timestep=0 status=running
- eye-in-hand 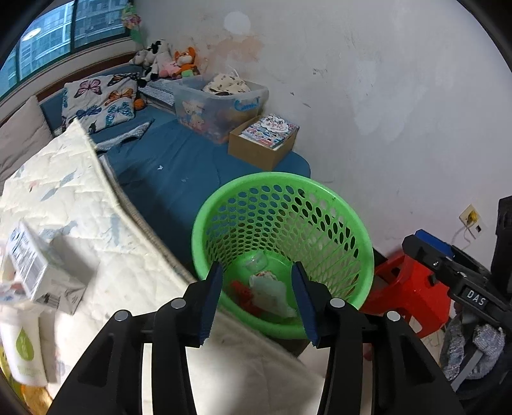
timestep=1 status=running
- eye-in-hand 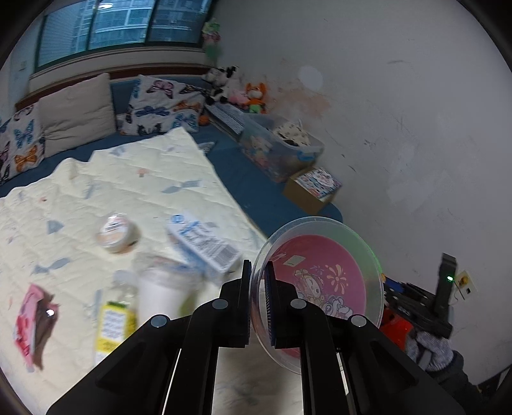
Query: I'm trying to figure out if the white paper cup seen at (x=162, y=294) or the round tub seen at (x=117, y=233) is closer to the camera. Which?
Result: white paper cup
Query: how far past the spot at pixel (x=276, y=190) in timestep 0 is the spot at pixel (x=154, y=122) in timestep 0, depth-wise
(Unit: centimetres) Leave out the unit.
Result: 57.3
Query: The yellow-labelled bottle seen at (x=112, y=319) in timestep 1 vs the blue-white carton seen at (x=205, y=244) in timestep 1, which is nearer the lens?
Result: yellow-labelled bottle
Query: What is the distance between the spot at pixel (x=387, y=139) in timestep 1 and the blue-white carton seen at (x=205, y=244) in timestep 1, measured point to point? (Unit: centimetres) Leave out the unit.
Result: 95.0
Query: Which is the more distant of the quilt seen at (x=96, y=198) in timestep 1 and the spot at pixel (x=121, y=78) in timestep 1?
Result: spot at pixel (x=121, y=78) in timestep 1
